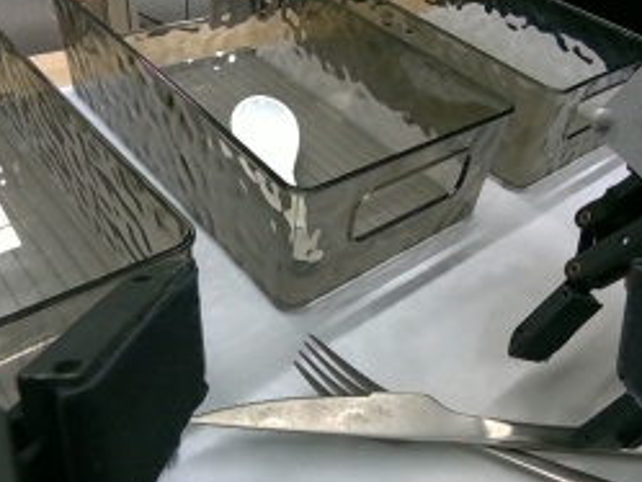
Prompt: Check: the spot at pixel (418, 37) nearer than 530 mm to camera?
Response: Yes.

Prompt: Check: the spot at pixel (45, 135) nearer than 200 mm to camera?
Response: No.

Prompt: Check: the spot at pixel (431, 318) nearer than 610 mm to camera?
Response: Yes.

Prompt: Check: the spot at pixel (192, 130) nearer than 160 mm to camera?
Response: No.

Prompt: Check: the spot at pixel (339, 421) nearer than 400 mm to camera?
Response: Yes.

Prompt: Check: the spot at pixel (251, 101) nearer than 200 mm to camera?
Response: No.

